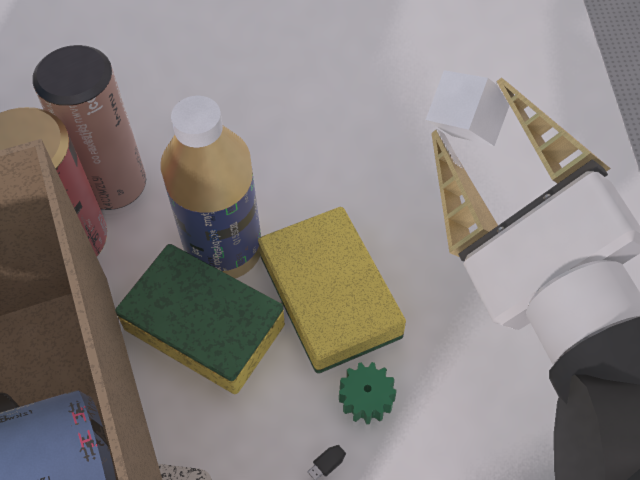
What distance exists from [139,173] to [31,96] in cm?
14.9

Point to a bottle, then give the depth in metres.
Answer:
[211,188], 0.543 metres

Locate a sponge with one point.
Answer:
[331,289]

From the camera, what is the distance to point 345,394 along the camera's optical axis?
57.7cm

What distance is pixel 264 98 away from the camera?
0.73m

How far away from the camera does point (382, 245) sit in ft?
2.15

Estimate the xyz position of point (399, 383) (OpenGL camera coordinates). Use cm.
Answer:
(5.5, -10.0, -59.7)

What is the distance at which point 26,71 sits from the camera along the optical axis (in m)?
0.75

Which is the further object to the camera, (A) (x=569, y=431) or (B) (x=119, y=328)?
(B) (x=119, y=328)

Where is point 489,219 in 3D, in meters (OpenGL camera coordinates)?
(0.107, 0.013, -0.544)

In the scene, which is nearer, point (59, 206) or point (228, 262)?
point (59, 206)

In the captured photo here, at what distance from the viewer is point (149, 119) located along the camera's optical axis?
72.1cm

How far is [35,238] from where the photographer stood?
56.3cm

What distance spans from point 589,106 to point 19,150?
0.47m

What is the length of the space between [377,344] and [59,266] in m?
0.23

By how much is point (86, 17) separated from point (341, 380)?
0.43 metres

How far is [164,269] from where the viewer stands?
0.61 m

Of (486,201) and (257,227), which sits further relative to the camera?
(486,201)

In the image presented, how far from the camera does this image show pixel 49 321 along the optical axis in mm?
620
